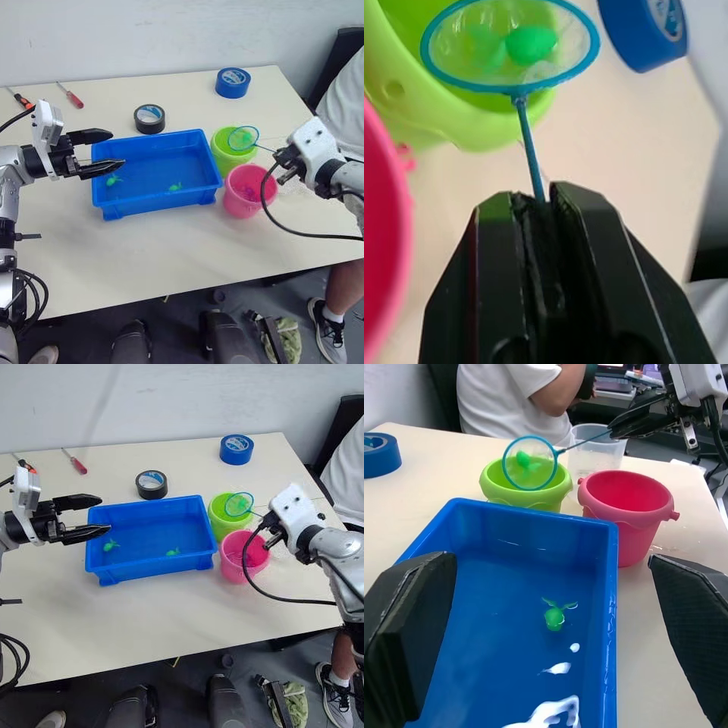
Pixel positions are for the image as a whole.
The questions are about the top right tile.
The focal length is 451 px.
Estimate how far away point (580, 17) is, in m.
0.196
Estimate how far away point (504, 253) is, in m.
0.066
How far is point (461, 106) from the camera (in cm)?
16.1
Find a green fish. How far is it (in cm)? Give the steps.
Pixel: (528, 45)
Edges: (510, 53), (554, 31)
Size in pixels = sqrt((554 - 510)**2 + (53 - 31)**2) = 49 px
Actual size ~ 2.1 cm
Depth = focal length * actual size / size in pixels = 451 * 2.1 / 49 = 19.3 cm
